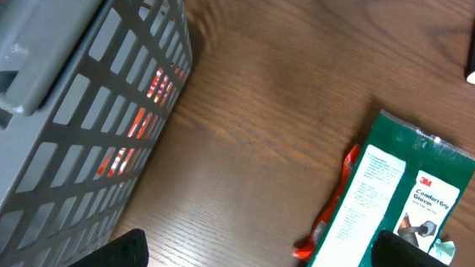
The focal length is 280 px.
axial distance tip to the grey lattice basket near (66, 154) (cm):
7
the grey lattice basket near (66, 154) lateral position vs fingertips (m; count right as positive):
-0.11
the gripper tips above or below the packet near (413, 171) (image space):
below
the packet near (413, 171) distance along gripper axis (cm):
21
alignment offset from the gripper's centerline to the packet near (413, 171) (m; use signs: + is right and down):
(0.19, 0.10)
